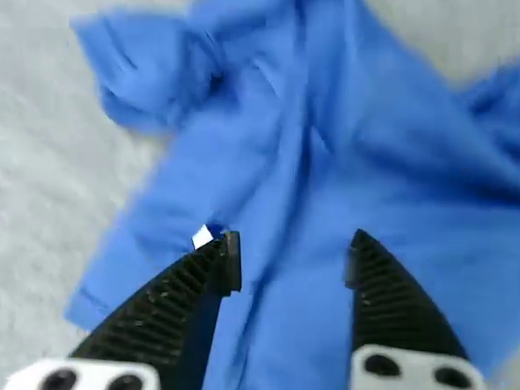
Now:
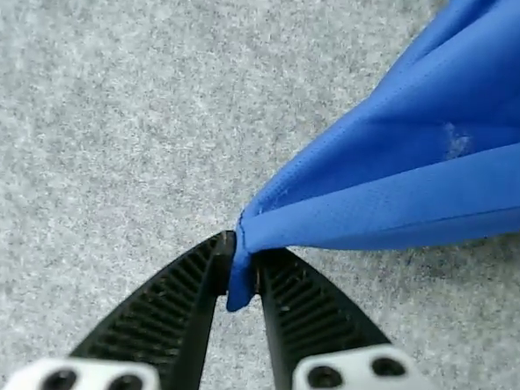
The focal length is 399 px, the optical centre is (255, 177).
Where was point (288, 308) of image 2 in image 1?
on the gripper
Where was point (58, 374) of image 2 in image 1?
on the gripper
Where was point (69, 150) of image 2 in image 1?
out of view
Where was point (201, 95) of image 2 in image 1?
out of view
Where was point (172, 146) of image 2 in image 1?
out of view
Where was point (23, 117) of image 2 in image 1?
out of view
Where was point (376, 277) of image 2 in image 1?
out of view
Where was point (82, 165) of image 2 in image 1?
out of view
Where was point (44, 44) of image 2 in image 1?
out of view
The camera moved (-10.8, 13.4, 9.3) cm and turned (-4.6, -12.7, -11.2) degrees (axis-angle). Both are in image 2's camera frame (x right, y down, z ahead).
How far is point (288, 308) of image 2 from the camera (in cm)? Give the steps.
Match in image 1: it moves with the camera, so can't triangulate
Estimated depth ≈ 9.5 cm
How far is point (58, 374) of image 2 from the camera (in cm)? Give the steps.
Match in image 1: it moves with the camera, so can't triangulate
Estimated depth ≈ 7.3 cm
